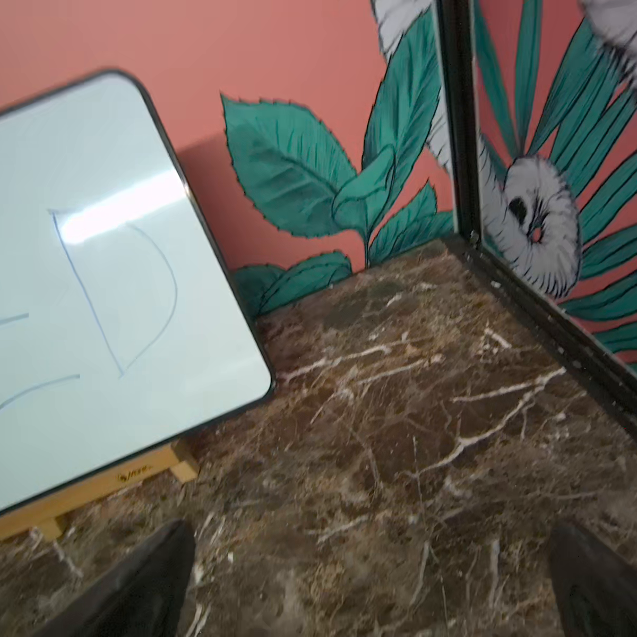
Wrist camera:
Operator: What's the distance to the wooden easel at 41,514 from the camera position? Answer in a sentence.
Robot: Looking through the camera, the wooden easel at 41,514 is about 14.3 inches away.
Operator: Where does the wooden easel at 41,514 sit, left or right, with respect to the gripper? Answer in a sentence.
Robot: Aligning the TCP with the wooden easel at 41,514 requires a shift to the left.
